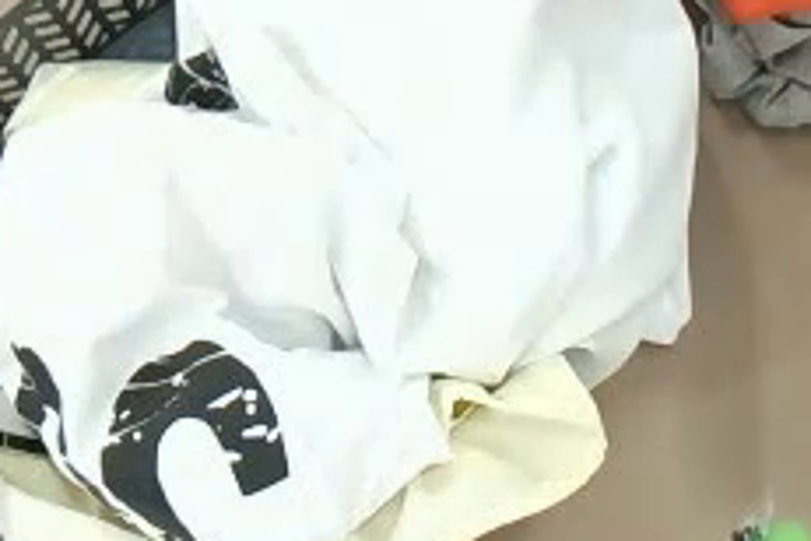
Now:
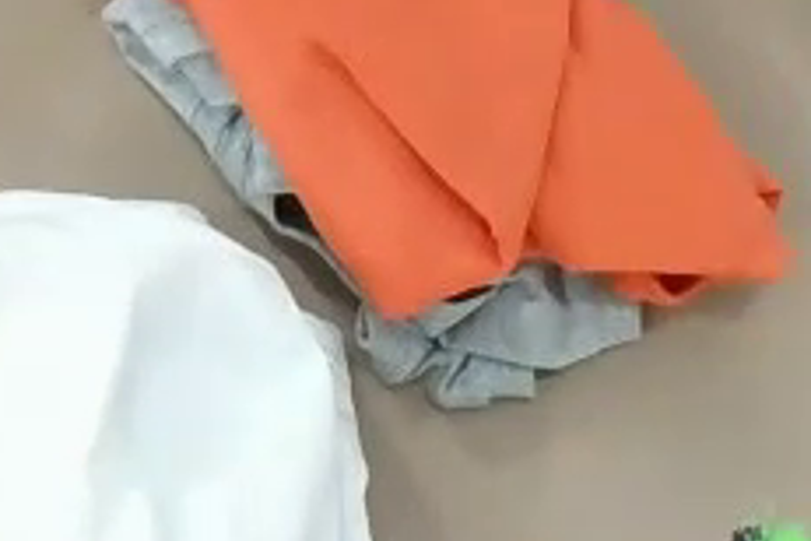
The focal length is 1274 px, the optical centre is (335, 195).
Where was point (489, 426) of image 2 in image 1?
[794, 146]
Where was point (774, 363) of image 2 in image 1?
out of view
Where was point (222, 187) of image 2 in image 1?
out of view
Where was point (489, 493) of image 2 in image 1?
[787, 203]
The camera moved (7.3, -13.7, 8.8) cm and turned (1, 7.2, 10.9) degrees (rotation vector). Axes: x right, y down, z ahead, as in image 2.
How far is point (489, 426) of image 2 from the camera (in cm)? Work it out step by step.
Match in image 1: (794, 146)
Lens distortion: too large to triangulate
Depth ≈ 50.3 cm
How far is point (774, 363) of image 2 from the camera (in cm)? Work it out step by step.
Match in image 1: out of view, so can't triangulate
Depth ≈ 49.7 cm
